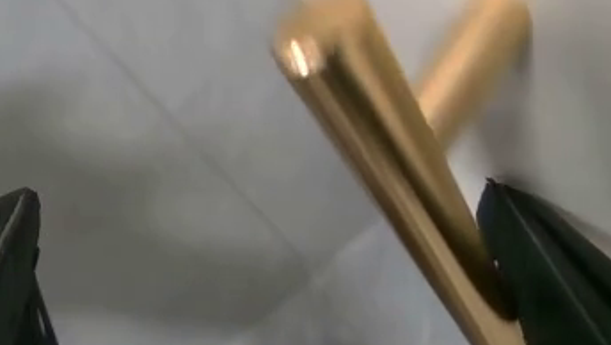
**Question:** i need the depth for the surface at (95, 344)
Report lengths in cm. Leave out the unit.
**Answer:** 79.5

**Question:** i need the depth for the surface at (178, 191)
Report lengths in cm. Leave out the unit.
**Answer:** 67.3

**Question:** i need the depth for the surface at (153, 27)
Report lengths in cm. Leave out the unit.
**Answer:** 53.2

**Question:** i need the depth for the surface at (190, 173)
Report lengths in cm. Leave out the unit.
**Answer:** 65.9

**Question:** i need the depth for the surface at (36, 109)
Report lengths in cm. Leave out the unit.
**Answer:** 53.2

